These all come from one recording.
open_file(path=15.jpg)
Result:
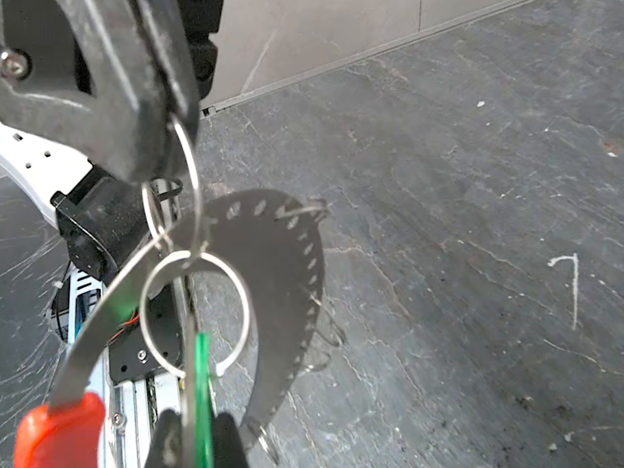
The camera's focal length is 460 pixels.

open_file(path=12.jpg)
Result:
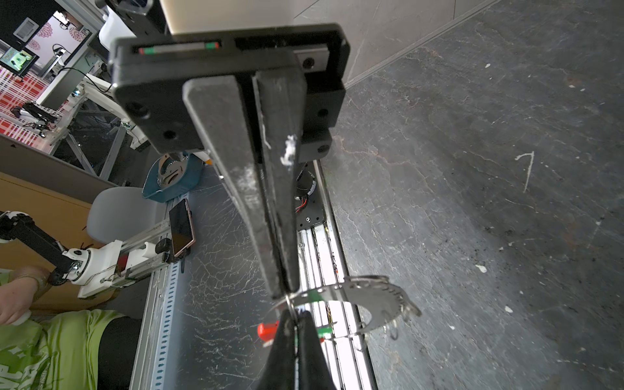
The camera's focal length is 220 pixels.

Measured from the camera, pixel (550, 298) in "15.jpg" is 0.447m away.
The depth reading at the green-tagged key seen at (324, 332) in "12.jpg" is 0.076m.
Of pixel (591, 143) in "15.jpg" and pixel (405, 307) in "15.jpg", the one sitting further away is pixel (591, 143) in "15.jpg".
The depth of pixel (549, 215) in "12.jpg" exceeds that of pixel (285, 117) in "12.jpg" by 0.224m.
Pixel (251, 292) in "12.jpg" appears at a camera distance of 0.479m.
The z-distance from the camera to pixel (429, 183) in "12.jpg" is 0.398m.
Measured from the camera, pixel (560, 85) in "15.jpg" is 0.596m away.
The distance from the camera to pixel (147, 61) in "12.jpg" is 0.080m.
